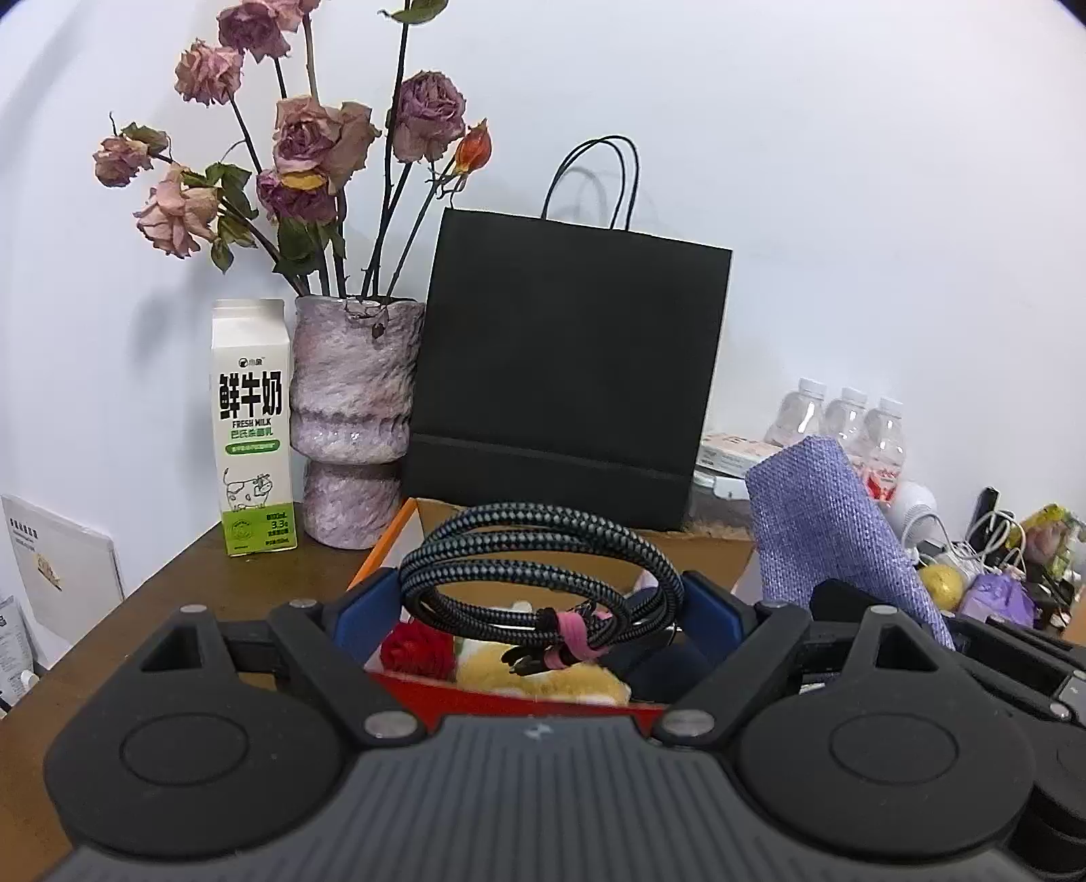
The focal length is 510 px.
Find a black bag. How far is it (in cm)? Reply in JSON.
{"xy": [567, 353], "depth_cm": 41.5}
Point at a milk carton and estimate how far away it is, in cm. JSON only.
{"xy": [250, 344], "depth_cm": 37.1}
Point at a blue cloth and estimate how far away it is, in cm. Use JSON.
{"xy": [820, 528], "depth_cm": 17.0}
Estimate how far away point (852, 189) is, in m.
0.457
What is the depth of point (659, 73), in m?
0.433
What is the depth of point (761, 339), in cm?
51.4
